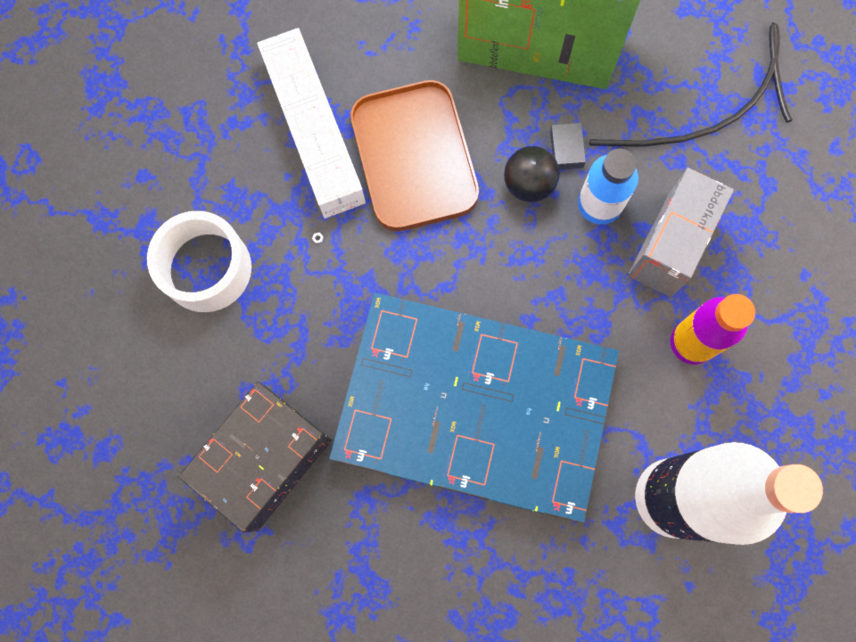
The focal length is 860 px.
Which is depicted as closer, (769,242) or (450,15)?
(769,242)

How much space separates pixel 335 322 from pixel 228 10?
0.380 metres

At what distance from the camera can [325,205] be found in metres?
0.874

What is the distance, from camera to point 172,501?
84.5 cm

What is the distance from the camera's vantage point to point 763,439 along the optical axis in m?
0.847

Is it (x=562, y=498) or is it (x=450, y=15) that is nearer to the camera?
(x=562, y=498)

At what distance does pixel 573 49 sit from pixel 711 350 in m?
0.332

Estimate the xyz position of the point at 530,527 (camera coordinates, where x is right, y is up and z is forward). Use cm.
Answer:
(10.0, -19.9, 83.3)

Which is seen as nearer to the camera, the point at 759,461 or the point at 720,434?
the point at 759,461

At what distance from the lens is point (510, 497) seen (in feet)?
2.668

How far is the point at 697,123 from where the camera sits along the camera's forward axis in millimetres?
921

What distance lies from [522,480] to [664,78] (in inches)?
18.17

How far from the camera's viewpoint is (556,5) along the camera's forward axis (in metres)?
0.806

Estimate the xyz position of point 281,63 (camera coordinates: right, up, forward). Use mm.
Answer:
(-153, 269, 901)

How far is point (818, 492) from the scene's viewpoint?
542 mm

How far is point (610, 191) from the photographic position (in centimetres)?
82.1

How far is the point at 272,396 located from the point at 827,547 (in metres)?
0.547
